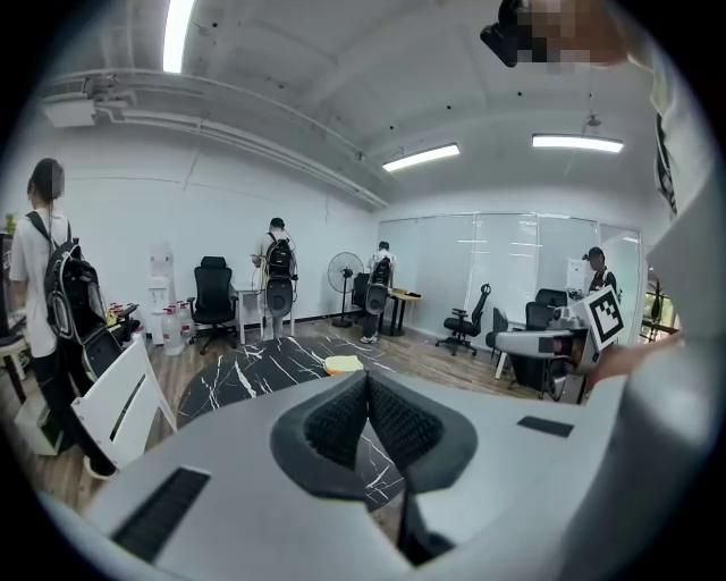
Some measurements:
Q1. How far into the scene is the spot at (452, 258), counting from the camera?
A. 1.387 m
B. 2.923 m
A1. B. 2.923 m

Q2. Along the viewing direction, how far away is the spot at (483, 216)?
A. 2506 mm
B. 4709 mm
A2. A. 2506 mm

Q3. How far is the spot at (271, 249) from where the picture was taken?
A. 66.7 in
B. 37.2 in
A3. A. 66.7 in

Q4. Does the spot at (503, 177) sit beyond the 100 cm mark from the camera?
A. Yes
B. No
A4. A. Yes

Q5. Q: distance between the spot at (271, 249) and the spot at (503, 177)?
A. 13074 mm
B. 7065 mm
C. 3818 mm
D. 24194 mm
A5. C. 3818 mm

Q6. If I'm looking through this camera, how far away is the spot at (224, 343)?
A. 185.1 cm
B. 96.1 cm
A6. A. 185.1 cm

